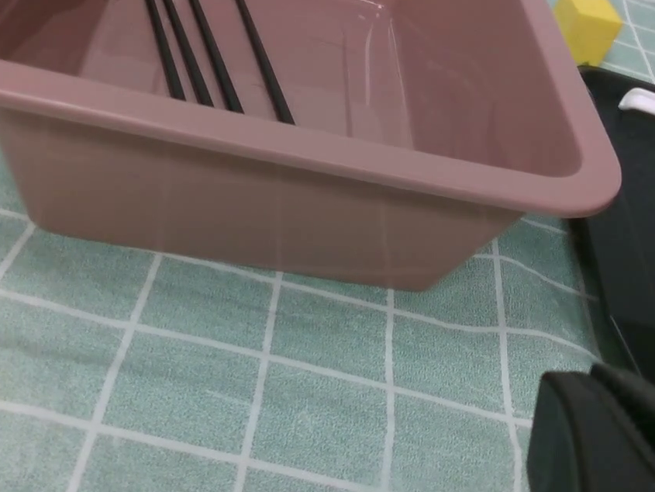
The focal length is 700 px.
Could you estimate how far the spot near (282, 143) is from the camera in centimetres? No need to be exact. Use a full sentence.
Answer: The estimated depth of the spot near (282, 143) from the camera is 19 cm.
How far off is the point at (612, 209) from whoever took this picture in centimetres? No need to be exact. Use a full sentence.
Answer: From the viewpoint of this photo, the point at (612, 209) is 35 cm away.
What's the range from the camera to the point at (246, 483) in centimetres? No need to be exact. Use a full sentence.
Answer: Along the camera's viewing axis, the point at (246, 483) is 21 cm out.
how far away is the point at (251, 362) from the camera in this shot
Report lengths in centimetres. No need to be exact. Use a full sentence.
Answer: The photo places the point at (251, 362) at a depth of 24 cm.
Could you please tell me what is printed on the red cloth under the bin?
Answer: The cloth is actually green rather than red, and it has a grid of white lines.
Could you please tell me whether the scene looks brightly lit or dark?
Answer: The scene looks brightly lit.
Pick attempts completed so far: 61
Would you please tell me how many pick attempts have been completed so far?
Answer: So far, 61 pick attempts have been completed.
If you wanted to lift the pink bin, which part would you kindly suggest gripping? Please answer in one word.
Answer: Rim
